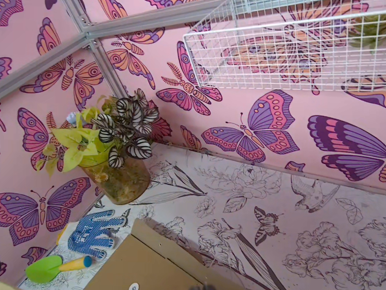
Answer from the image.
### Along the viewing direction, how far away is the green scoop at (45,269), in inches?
~26.7 inches.

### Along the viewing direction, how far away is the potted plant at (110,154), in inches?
~24.0 inches.

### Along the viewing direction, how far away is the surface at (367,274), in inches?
~16.9 inches.

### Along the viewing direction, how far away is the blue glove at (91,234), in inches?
~28.4 inches.

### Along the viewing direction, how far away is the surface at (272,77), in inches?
~21.6 inches.

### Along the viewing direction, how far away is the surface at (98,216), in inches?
~30.2 inches.

